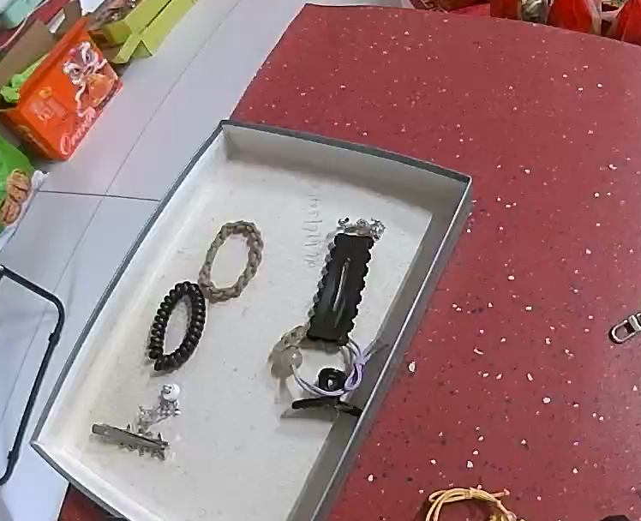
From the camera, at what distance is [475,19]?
1.569ft

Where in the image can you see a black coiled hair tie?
[174, 326]

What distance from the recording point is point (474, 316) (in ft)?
1.064

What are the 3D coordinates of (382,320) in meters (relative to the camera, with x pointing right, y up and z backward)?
(0.040, -0.038, -0.334)

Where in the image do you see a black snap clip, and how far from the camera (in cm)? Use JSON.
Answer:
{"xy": [339, 291], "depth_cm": 34.3}

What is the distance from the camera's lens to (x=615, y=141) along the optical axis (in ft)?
1.215

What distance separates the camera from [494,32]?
18.22 inches

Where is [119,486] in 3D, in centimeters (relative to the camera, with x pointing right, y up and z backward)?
(-14.3, -14.9, -32.1)

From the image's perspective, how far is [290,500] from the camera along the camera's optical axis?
0.953 feet

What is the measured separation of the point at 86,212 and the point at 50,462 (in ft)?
3.640

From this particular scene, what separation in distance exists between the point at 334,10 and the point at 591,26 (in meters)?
0.340

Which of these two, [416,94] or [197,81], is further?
[197,81]

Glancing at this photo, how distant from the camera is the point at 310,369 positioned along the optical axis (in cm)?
32.8

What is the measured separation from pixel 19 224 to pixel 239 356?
4.389 ft

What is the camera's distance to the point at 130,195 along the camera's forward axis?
128.2 centimetres

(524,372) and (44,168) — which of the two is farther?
(44,168)

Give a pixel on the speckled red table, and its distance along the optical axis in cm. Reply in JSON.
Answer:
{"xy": [549, 148], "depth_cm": 37.8}

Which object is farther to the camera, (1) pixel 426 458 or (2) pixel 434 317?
(2) pixel 434 317

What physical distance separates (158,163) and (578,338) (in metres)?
1.204

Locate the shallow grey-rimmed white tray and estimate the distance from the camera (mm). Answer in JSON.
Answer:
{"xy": [435, 268], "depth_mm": 314}

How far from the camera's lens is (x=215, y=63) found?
1.476 m
